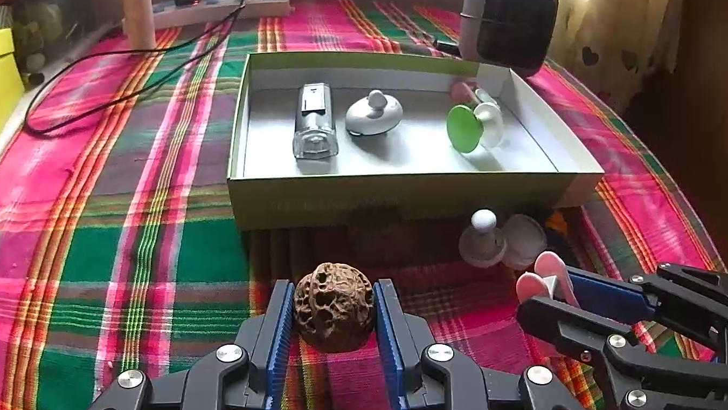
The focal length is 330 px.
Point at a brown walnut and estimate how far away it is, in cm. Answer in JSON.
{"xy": [333, 314], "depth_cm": 10.0}
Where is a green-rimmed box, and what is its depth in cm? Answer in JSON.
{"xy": [387, 197], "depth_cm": 15.8}
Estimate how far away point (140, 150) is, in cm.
20.5
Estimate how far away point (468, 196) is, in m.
0.17
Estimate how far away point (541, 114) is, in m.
0.23
